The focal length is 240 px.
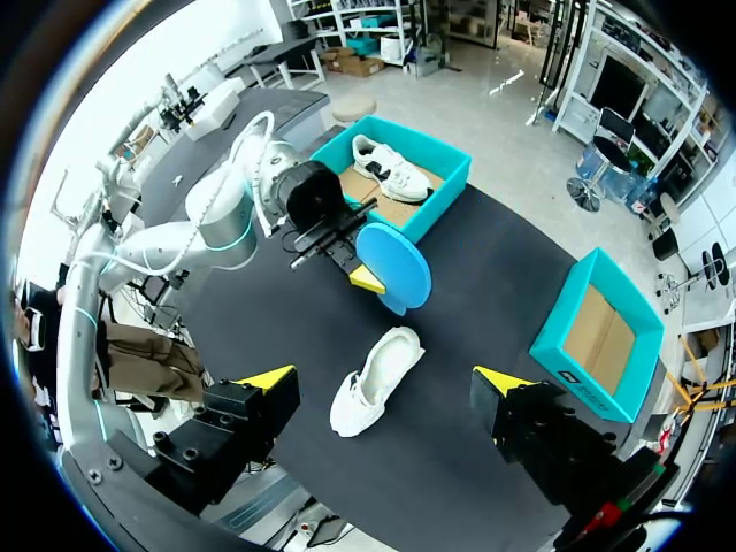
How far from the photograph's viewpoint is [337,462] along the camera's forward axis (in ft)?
1.54

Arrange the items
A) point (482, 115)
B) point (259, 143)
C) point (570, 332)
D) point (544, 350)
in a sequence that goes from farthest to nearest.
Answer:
point (482, 115) > point (570, 332) > point (544, 350) > point (259, 143)

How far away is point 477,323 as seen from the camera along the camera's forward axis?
21.33 inches

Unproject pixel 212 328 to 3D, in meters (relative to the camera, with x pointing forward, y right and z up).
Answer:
(0.624, -0.563, -0.147)

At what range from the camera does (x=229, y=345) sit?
60.0 centimetres

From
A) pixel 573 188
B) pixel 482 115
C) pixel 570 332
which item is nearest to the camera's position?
pixel 570 332

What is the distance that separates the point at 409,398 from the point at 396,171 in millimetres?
573

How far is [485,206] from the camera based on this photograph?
25.13 inches

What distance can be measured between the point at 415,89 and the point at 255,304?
2864 millimetres

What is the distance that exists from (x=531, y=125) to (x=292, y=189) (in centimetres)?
273.3

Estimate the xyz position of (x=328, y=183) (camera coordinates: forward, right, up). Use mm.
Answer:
(239, -62, 107)

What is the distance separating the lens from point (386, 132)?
65.6 centimetres

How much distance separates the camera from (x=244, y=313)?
62.6 centimetres

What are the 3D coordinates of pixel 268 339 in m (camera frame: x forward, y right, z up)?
(0.591, -0.321, -0.155)

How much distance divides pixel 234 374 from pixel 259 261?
0.35 m

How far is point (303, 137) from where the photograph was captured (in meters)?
1.09

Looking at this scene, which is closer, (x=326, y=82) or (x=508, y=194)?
(x=508, y=194)

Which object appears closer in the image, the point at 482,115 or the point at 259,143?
the point at 259,143

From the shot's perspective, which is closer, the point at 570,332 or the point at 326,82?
the point at 570,332

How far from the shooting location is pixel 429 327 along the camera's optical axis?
0.56 metres

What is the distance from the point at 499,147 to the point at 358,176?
5.527ft

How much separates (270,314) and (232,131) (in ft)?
4.02

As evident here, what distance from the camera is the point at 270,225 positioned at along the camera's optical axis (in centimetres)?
30.0
